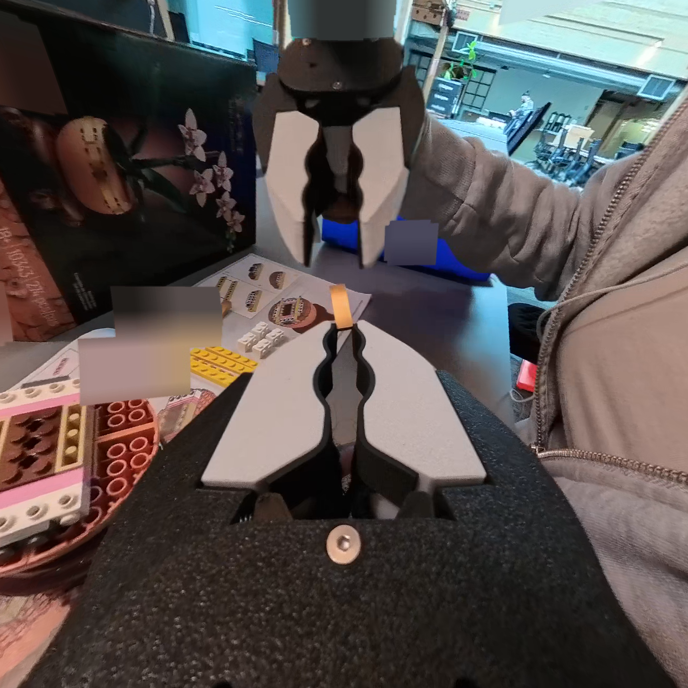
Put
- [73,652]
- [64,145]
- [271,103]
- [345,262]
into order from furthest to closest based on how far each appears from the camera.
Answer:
1. [345,262]
2. [64,145]
3. [271,103]
4. [73,652]

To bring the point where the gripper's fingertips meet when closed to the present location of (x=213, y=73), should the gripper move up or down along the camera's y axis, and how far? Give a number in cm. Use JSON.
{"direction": "up", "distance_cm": 22.8}

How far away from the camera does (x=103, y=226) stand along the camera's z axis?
0.227 meters

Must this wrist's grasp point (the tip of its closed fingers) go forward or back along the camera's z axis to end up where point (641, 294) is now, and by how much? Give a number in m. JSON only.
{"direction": "forward", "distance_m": 0.038}

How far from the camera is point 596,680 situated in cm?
3.6

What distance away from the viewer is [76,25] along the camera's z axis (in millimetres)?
169

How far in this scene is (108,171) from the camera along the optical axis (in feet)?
0.703

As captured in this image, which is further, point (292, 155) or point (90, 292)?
point (90, 292)

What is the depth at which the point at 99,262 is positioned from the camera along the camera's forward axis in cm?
23.6

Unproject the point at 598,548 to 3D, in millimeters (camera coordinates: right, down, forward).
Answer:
(125, 100, 142)

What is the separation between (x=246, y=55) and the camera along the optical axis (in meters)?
4.135

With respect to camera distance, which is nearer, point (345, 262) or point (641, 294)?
point (641, 294)

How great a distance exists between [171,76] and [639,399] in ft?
1.252

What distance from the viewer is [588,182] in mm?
286

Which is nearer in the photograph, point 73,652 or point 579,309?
point 73,652

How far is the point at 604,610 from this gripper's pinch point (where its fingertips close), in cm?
11.8

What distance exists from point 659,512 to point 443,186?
25.7 centimetres

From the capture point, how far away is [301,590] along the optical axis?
45 millimetres

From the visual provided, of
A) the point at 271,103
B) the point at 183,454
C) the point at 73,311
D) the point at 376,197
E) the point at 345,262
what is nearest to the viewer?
the point at 183,454

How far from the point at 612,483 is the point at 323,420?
0.530ft

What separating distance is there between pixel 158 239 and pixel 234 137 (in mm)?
135

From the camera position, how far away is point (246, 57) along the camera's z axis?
4.139 meters

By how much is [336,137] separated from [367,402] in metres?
0.188

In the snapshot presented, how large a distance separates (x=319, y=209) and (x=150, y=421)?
167mm

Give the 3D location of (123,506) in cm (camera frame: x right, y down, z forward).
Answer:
(-4.5, 3.4, 6.0)

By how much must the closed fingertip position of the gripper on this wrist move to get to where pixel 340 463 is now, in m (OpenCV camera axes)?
(-0.003, 0.091, 0.054)

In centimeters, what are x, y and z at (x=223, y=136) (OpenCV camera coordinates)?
(-12.1, -20.7, 28.9)
